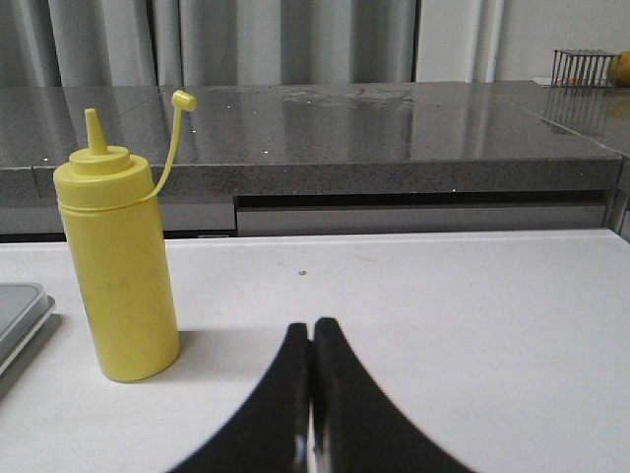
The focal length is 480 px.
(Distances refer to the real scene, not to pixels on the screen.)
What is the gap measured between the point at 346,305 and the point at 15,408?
27.5cm

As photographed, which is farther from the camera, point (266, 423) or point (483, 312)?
point (483, 312)

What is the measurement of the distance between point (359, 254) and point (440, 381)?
0.688 feet

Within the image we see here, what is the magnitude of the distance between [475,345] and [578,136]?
397 millimetres

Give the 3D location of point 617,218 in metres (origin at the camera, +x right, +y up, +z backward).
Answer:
(0.369, 0.008, -0.591)

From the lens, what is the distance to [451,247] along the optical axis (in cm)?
56.6

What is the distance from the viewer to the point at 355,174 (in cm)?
56.3

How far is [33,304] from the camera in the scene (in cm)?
40.9

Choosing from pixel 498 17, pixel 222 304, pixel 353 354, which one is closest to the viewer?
pixel 353 354

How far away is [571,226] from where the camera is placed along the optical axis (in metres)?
0.609

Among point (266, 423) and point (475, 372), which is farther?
point (475, 372)

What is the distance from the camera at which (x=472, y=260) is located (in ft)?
1.767

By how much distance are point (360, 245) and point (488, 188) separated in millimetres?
163

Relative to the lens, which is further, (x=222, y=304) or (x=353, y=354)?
(x=222, y=304)

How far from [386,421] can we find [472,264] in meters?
0.488

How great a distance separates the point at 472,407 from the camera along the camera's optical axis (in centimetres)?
34.5

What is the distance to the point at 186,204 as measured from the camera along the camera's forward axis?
23.41 inches

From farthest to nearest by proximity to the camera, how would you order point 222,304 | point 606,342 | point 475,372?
point 222,304, point 606,342, point 475,372

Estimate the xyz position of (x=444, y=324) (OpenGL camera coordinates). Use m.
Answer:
(0.117, -0.088, -0.432)

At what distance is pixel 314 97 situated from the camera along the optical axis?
958 millimetres

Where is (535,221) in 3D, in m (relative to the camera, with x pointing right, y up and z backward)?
(0.278, 0.005, -0.607)

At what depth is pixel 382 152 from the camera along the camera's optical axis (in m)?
0.598
